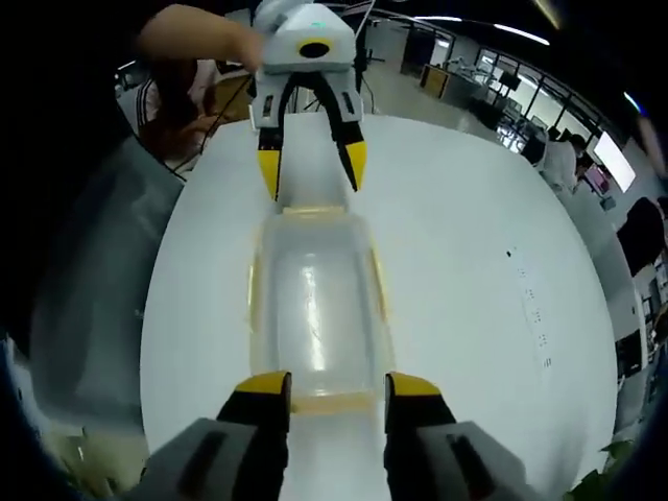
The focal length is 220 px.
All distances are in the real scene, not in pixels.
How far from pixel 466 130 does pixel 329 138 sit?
2946 mm

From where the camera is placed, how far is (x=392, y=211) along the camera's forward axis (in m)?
0.326

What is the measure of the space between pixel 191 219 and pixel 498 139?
399.1 centimetres

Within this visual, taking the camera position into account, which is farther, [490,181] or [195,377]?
[490,181]

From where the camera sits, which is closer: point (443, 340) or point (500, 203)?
point (443, 340)

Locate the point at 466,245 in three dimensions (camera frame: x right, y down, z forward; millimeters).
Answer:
(208, -34, 306)

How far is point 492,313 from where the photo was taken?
0.824ft

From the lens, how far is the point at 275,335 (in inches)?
8.88

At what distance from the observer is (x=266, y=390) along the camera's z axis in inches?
3.24

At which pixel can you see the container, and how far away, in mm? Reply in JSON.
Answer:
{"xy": [310, 304], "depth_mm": 246}

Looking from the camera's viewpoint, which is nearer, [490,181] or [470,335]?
[470,335]

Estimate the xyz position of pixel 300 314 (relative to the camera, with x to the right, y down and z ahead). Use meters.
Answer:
(-0.039, 0.053, 0.240)

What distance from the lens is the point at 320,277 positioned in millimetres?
264

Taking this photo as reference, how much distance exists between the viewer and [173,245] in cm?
27.2

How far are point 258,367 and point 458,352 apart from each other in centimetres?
23.3

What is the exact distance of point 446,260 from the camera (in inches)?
11.37

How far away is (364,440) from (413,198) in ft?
1.174

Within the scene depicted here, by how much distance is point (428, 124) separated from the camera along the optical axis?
0.543m
